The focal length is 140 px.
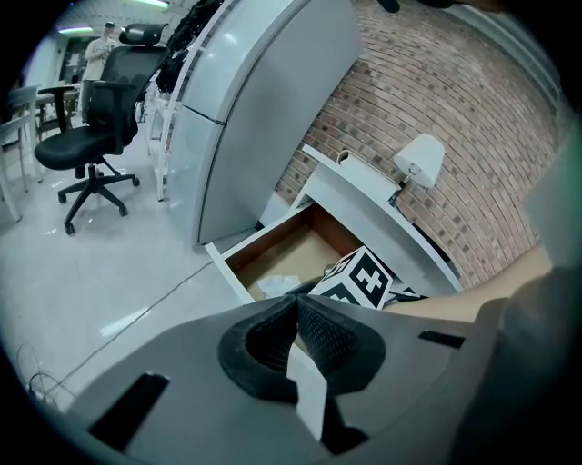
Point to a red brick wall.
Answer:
(437,90)

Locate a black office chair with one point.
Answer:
(87, 145)

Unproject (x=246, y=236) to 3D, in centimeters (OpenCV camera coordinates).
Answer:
(-35.2, 4.8, 101.5)

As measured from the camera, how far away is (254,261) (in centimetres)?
33.8

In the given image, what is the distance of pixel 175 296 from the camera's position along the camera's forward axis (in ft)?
1.734

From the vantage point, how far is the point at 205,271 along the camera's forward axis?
0.678m

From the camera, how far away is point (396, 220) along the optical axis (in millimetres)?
182

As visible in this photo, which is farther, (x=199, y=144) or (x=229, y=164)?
(x=229, y=164)

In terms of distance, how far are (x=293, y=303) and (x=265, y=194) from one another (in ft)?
2.932

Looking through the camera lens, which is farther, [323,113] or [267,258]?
[323,113]

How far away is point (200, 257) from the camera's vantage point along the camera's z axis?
0.708m

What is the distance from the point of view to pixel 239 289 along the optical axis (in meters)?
0.169

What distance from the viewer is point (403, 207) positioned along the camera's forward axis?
62.4 centimetres

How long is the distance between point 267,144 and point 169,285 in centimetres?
86.8

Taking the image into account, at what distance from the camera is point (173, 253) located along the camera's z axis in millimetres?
634

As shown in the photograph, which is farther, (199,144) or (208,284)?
(208,284)

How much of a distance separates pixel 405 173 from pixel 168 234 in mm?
1389

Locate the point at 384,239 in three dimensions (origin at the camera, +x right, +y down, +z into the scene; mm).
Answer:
(180, 18, 245)

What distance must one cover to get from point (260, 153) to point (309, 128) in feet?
1.351
